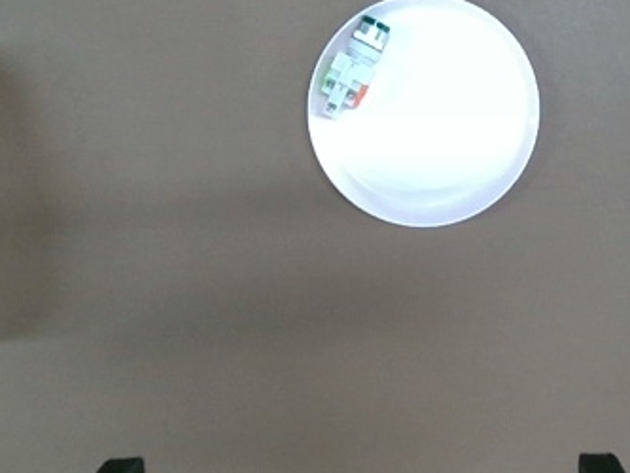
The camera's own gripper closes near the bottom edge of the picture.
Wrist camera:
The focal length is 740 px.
Looking at the image, does the plate at x=437, y=139 sit to the right of the end effector?

yep

How far does the hand need to go straight ahead to be even with the plate at x=437, y=139? Reply in plain English.

Looking down the gripper's axis, the fingertips are behind the plate at x=437, y=139 by 44.3 cm.

